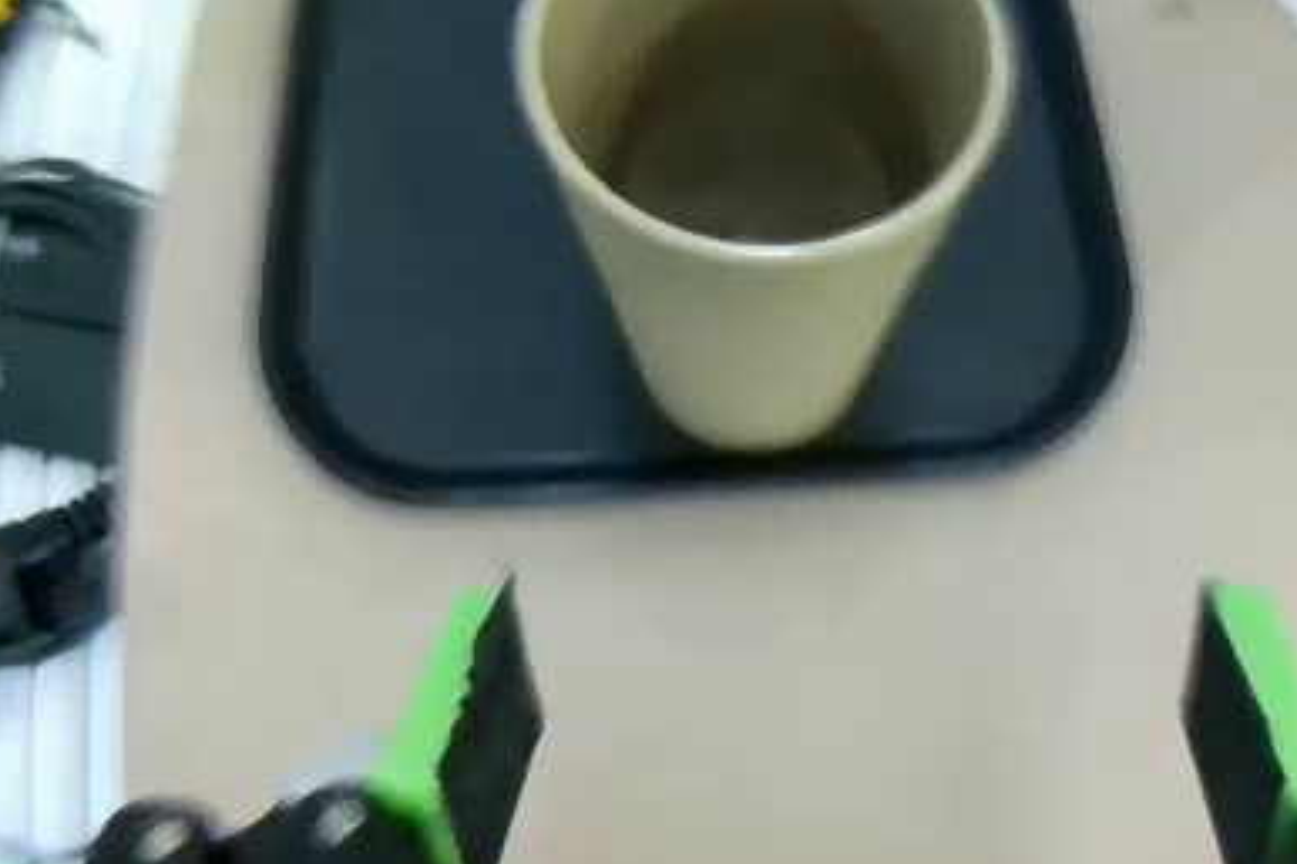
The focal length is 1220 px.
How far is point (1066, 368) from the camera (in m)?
0.362
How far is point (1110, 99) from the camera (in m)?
0.407
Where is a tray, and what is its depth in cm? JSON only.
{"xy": [441, 354], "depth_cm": 35.0}
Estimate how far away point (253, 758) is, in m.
0.300
